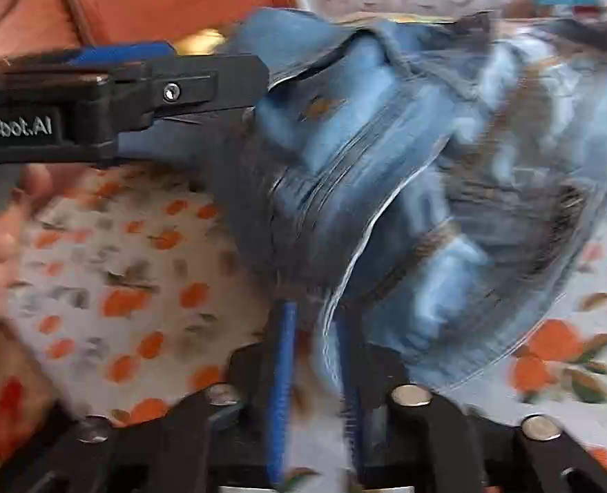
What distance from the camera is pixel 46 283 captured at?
1.085 ft

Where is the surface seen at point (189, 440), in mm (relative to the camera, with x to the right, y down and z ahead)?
(-20, 34, 67)

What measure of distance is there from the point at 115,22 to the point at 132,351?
35.30 inches

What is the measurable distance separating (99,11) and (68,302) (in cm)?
81.2

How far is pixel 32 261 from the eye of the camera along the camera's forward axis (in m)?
0.362

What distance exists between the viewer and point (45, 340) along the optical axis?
0.920 ft

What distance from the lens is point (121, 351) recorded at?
259 millimetres

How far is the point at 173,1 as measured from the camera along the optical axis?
0.960m

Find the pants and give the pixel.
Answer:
(429,177)

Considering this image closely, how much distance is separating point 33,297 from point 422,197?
32.9cm

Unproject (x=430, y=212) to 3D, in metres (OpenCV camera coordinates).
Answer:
(0.053, -0.014, 0.174)

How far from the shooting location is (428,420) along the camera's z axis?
0.232 feet

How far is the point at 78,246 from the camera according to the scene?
36.1 centimetres

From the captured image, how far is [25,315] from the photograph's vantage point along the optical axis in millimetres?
305

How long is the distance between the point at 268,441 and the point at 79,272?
0.319 meters
